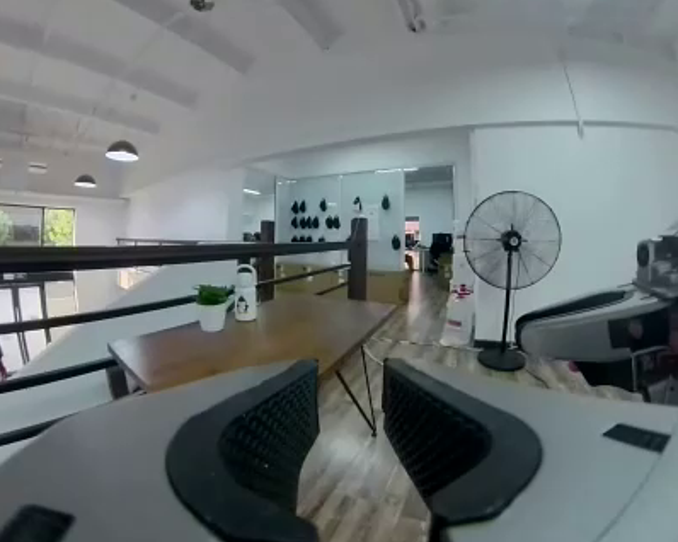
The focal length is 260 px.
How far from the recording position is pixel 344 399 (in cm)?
170.9

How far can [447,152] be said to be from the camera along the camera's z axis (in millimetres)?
3623

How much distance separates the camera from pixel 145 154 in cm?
473.5

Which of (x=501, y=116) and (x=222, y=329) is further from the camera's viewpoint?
(x=501, y=116)

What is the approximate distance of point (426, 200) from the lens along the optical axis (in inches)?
188.11

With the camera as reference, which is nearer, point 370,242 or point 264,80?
point 264,80

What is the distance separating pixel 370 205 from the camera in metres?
4.58

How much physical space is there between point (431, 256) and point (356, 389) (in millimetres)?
3942

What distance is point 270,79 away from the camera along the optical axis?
3038 millimetres

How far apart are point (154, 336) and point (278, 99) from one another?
3.42 m

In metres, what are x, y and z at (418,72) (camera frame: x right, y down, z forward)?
(0.853, -2.119, 2.182)

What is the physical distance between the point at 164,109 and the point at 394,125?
435.8 cm

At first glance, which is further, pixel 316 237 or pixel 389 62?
pixel 316 237

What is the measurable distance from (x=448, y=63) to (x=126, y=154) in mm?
4500

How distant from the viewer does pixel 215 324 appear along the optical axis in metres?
0.86

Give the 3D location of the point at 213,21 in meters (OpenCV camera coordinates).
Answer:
(-1.635, -3.030, 2.118)

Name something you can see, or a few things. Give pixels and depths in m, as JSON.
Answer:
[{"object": "table", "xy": [258, 336], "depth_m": 0.851}]

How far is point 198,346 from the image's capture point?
73.7cm
